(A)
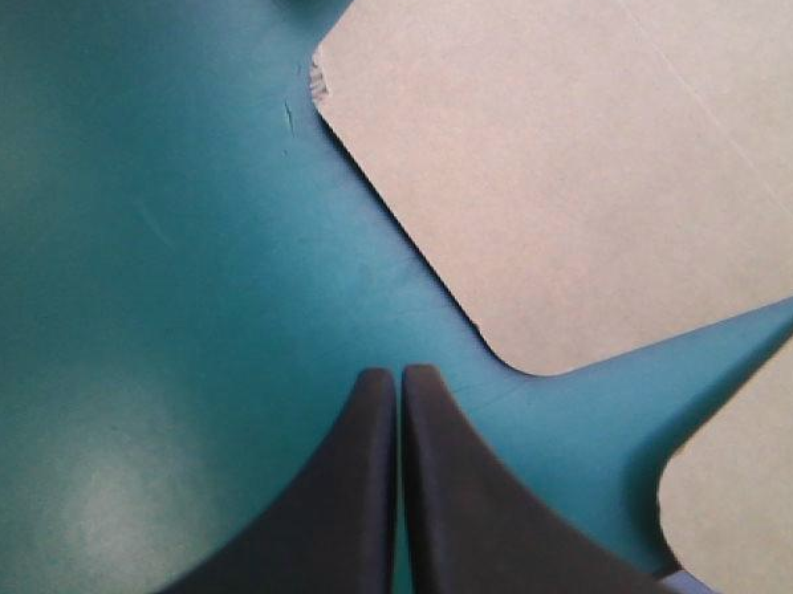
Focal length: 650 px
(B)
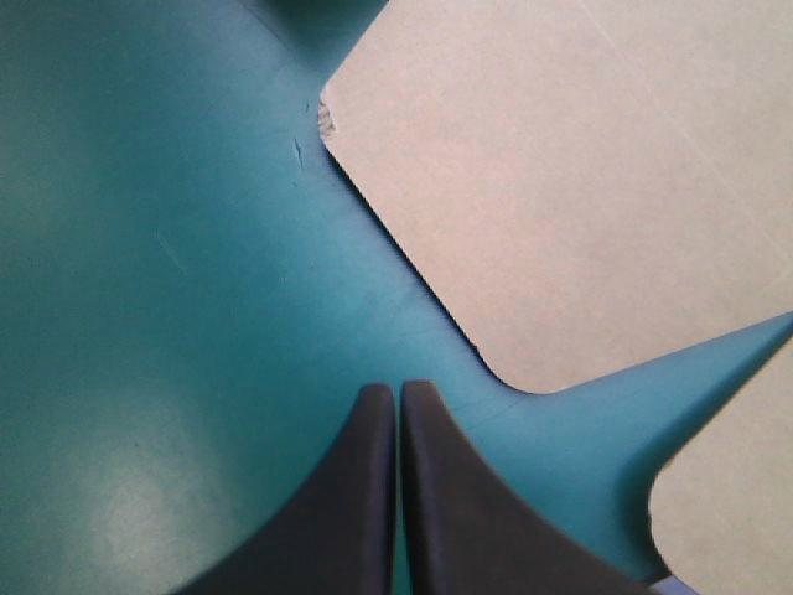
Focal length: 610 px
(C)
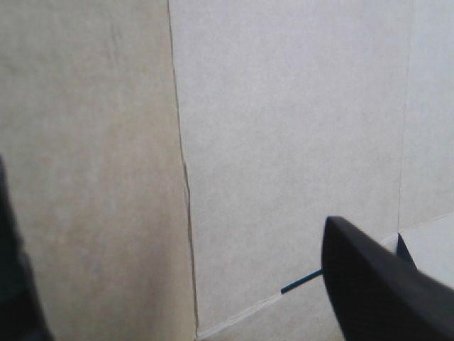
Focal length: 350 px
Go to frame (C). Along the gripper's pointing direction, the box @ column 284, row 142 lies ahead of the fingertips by 8.6 centimetres.
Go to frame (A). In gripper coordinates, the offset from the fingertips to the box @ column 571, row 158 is 5.6 centimetres to the right, 2.3 centimetres up and 10.3 centimetres forward.
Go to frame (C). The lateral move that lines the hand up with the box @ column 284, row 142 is 3.3 centimetres to the right.
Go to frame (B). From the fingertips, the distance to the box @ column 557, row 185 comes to 11.9 centimetres.
